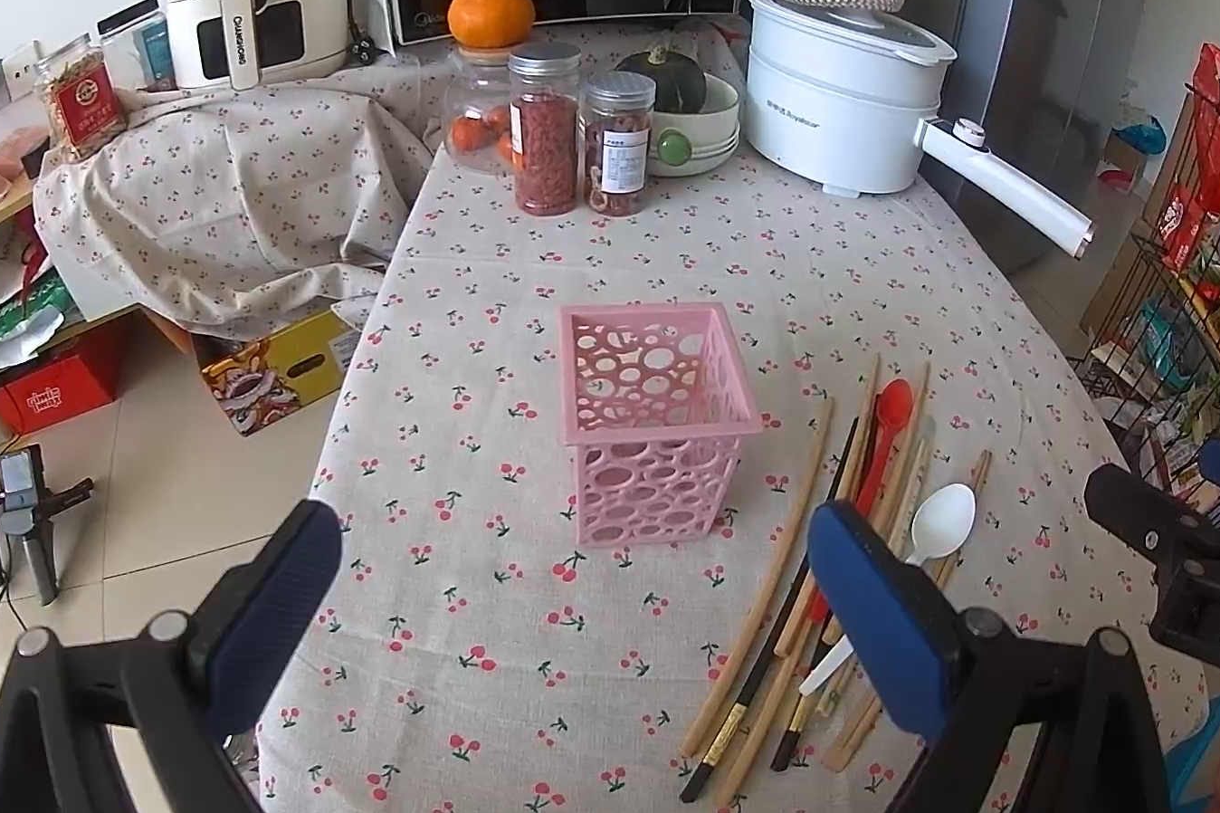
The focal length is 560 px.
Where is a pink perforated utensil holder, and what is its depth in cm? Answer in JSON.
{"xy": [659, 410], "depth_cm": 29.6}
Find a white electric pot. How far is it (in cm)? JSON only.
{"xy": [840, 108], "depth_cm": 45.1}
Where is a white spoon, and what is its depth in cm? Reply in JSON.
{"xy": [946, 516], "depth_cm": 25.6}
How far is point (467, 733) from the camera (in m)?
0.200
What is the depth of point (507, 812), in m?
0.173
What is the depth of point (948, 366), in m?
0.358
